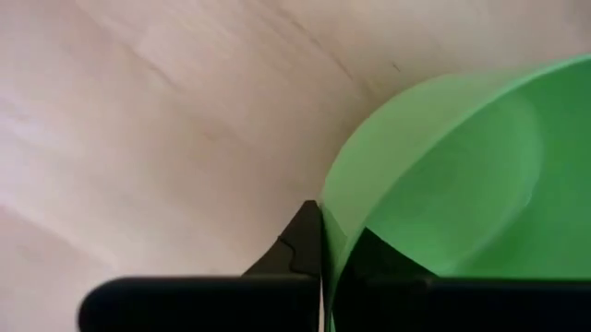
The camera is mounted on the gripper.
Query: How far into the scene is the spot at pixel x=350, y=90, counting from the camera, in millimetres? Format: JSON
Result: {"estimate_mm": 123}
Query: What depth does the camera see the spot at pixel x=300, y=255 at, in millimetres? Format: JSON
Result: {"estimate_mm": 66}
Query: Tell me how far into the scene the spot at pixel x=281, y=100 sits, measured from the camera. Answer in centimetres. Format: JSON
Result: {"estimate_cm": 12.3}
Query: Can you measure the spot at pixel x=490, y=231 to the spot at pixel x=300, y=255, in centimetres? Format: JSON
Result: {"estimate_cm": 11.7}
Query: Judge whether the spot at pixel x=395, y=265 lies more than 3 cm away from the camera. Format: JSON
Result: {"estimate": true}
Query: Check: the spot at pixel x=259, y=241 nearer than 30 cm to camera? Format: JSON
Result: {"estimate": true}
